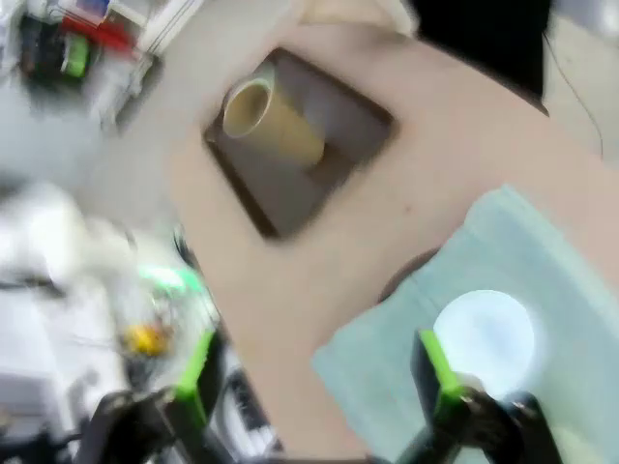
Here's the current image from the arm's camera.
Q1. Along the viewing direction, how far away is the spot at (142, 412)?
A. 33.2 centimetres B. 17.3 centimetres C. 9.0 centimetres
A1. C

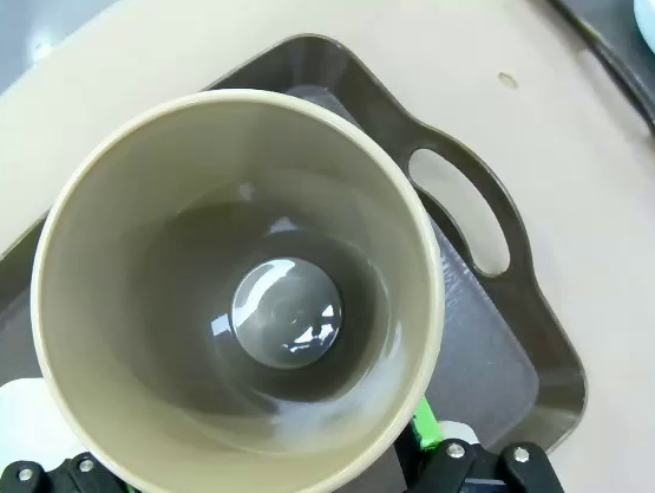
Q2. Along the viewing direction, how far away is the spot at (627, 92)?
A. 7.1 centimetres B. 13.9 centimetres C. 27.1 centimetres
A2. C

